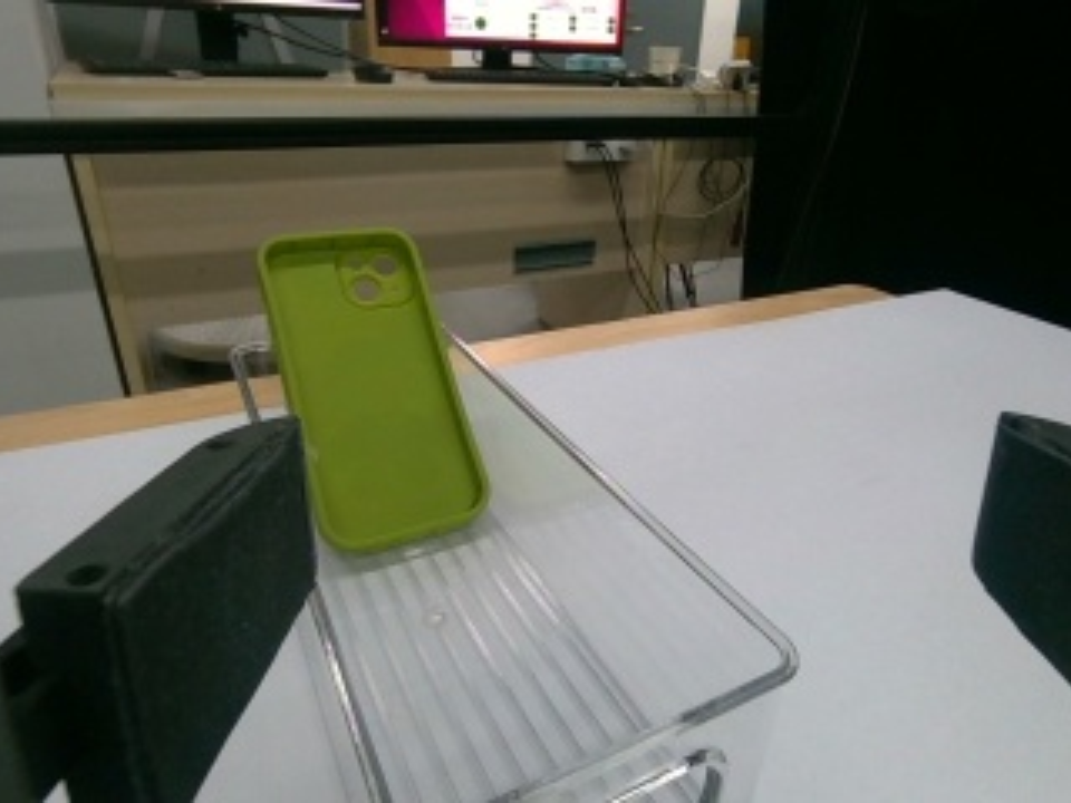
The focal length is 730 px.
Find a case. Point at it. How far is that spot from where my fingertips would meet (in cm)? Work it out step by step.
Where the fingertips would meet: pixel (630, 442), depth ≈ 11.2 cm
Case: pixel (373, 393), depth ≈ 33.3 cm
Ahead = object depth - fingertip depth = 33.3 - 11.2 = 22.1 cm
Right of the fingertips ≈ -9.7 cm
Down from the fingertips ≈ -1.0 cm
Distance = √(ahead² + right² + down²) = √(22.1² + (-9.7)² + (-1.0)²) = 24.2 cm
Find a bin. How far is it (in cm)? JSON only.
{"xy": [691, 587], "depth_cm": 20.4}
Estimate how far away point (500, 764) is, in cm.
22.4
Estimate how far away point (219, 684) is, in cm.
7.1
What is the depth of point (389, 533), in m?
0.31
